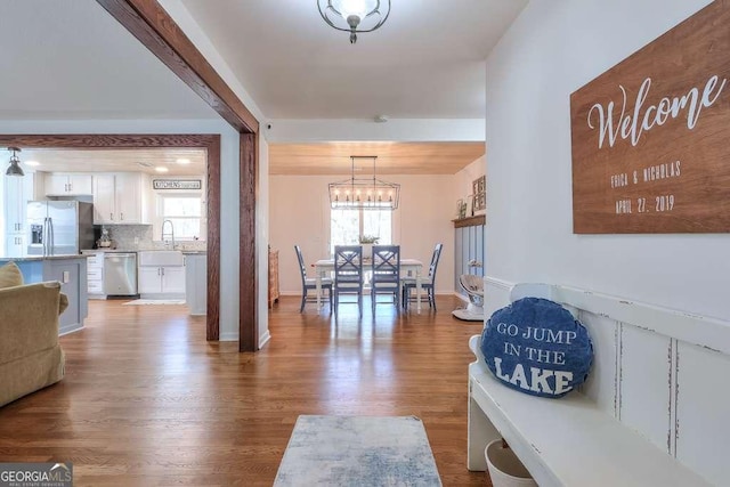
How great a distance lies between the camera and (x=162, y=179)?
21.6ft

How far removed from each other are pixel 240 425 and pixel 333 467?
67 centimetres

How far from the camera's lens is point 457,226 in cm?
658

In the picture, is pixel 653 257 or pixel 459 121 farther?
pixel 459 121

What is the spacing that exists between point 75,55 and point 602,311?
3366 mm

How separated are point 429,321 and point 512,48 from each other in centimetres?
328

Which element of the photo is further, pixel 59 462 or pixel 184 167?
pixel 184 167

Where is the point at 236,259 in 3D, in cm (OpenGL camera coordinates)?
(-131, -16, -370)

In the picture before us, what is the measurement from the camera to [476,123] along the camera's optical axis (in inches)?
151

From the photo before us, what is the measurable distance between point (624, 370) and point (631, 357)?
6 centimetres

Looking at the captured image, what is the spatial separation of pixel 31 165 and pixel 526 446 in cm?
780

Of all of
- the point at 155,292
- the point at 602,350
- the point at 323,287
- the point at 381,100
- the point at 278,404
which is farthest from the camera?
the point at 155,292

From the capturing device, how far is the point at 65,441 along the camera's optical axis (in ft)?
6.09

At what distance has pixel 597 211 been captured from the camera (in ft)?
4.27

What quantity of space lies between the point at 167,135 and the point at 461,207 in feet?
15.0

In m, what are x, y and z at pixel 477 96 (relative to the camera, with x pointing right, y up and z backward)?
(0.99, 1.30, -3.18)

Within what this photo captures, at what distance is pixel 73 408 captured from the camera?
87.4 inches

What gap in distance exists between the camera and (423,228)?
22.7 ft

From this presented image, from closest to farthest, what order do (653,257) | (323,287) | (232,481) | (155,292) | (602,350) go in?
(653,257) → (602,350) → (232,481) → (323,287) → (155,292)

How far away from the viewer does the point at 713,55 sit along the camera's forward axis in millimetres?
881

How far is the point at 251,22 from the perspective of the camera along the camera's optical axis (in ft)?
6.79

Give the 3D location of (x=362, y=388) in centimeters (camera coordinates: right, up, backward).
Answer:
(-2, -100, -250)

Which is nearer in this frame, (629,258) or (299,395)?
(629,258)
